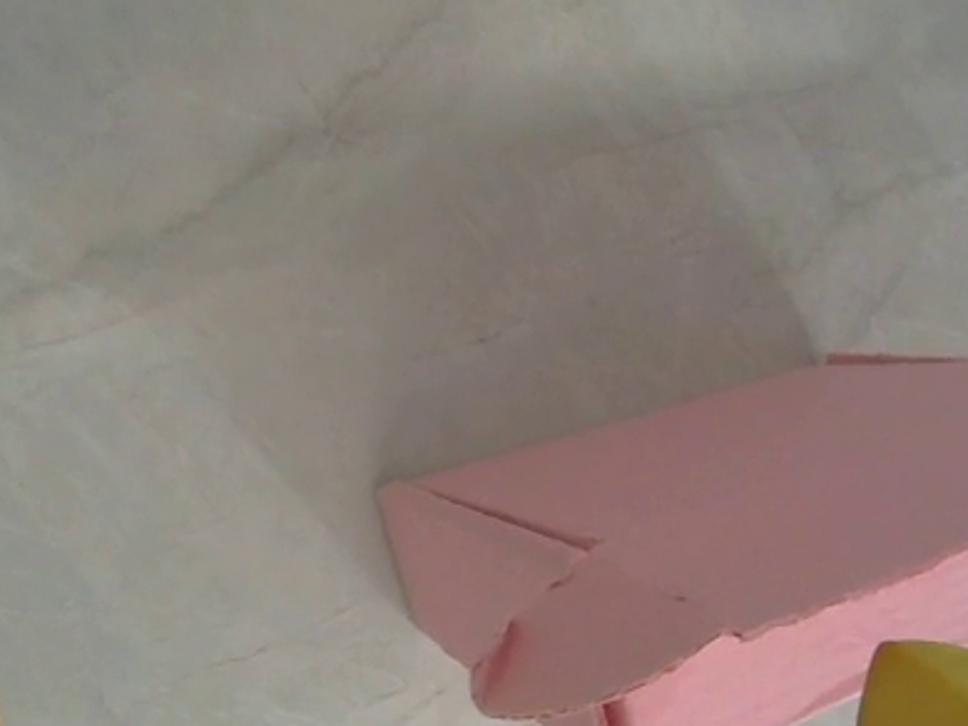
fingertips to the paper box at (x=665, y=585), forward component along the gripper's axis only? 4.9 centimeters
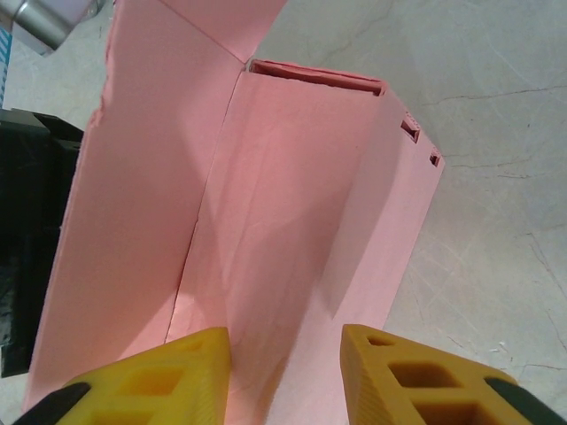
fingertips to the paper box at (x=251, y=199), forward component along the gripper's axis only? 1.4 centimeters
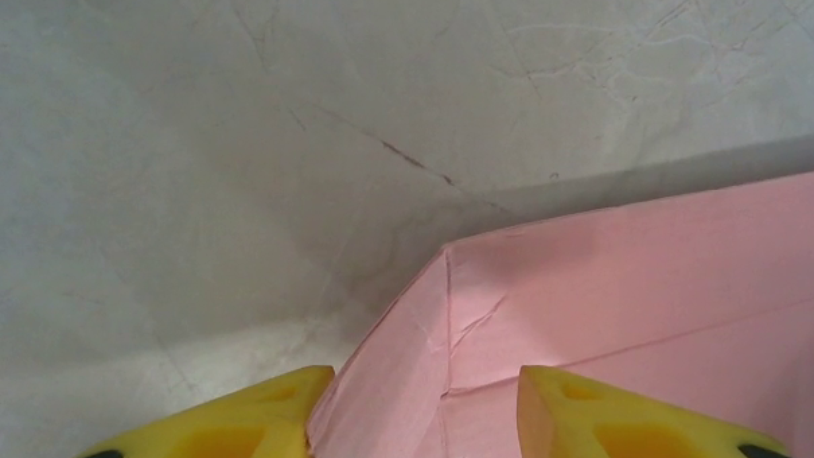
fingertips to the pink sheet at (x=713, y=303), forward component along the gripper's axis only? 4.4 centimeters
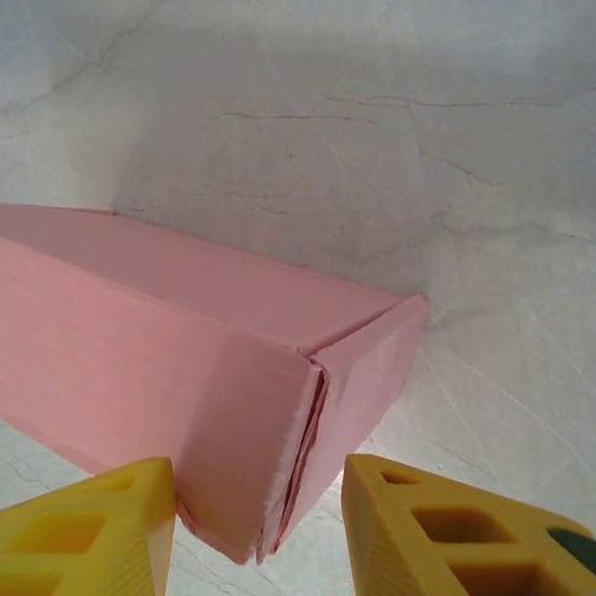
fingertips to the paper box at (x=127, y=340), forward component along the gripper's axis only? 1.9 centimeters
